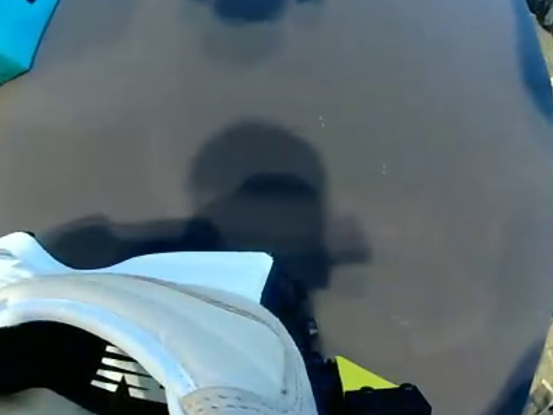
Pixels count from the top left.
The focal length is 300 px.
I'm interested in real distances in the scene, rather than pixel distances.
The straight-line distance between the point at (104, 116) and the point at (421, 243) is 12 inches.
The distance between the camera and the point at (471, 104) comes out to 9 inches.
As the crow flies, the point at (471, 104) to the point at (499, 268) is 7 inches.
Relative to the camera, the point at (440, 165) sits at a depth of 9 inches.
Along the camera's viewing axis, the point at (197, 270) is 4 inches out.
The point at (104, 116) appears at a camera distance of 9 inches.
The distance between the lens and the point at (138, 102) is 9 inches.
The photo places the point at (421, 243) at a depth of 9 inches.
